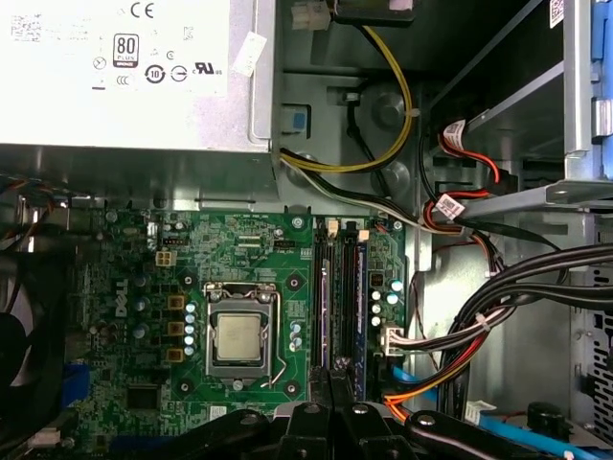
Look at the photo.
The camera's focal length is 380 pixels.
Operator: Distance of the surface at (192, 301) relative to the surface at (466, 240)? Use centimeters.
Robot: 21.1 cm
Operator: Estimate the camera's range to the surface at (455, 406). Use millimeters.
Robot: 220 mm
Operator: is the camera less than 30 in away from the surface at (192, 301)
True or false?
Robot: true
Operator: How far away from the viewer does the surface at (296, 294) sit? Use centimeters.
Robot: 27.3 cm
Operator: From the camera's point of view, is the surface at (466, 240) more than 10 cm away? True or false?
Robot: true
